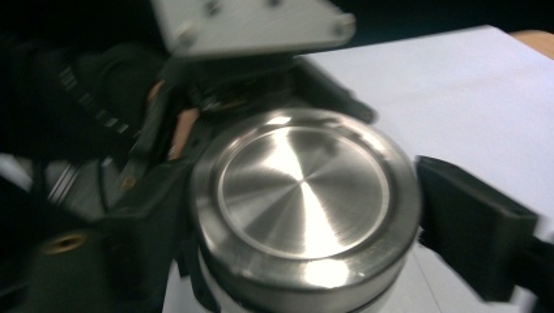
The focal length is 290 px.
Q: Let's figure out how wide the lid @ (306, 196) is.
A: 0.062 m
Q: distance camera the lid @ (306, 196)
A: 0.079 m
